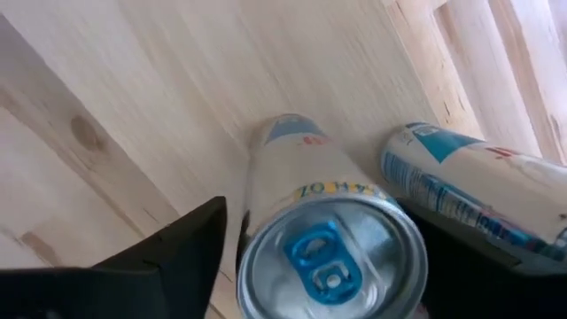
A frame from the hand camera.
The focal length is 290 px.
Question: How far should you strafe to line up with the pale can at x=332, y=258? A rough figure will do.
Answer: 1 mm right

